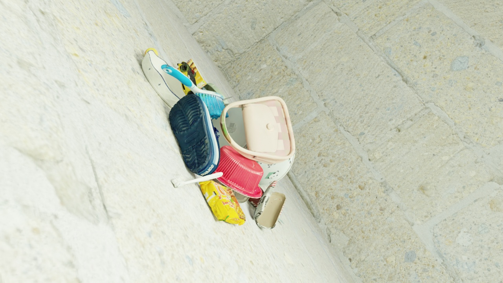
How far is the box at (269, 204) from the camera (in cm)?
110.9
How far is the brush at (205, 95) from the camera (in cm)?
100.1
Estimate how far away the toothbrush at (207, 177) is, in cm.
75.4
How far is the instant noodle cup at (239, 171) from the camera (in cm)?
98.3
